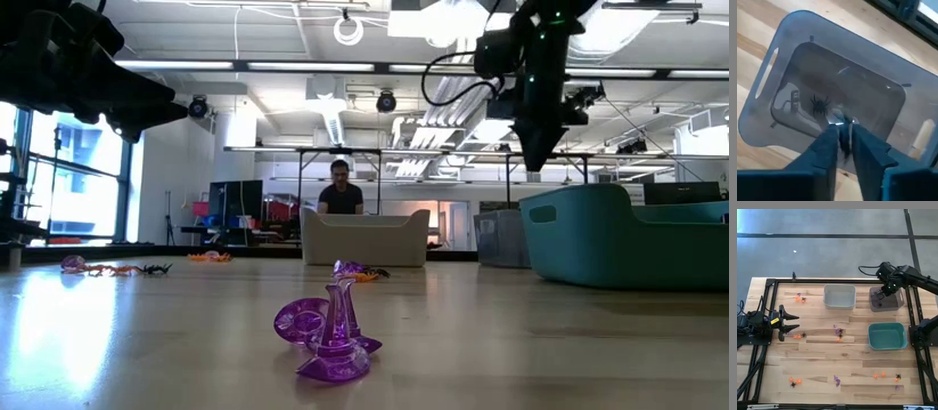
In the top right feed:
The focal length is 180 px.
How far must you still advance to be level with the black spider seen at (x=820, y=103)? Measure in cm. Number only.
14.1
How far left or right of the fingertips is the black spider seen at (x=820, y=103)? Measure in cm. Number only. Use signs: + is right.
-2.2
